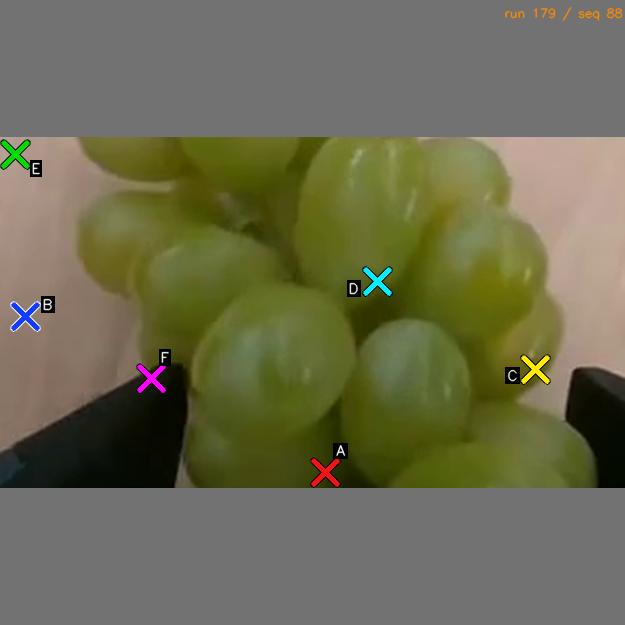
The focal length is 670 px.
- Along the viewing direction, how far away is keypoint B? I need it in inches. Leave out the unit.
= 4.4
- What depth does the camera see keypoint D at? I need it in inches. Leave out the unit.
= 3.1
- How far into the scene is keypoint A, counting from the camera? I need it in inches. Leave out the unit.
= 3.2
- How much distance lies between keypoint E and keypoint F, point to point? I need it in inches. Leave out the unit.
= 1.9
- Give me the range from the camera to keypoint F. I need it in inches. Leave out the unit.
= 4.0
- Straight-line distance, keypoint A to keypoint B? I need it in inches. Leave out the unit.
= 2.4
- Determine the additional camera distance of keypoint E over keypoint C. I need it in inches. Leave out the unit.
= 1.1
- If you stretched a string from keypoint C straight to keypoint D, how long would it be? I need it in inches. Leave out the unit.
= 1.0
